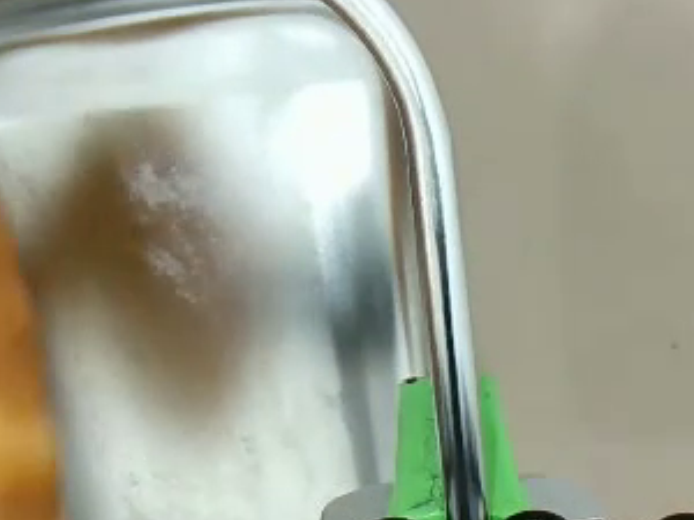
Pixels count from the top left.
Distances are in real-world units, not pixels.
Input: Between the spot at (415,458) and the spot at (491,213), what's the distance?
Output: about 15.5 centimetres
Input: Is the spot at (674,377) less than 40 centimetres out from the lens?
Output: yes
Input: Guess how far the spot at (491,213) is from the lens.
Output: about 27.1 centimetres
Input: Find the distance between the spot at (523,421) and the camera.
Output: about 29.0 centimetres
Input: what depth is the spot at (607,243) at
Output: about 26.6 centimetres
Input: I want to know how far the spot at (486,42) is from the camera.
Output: about 25.5 centimetres
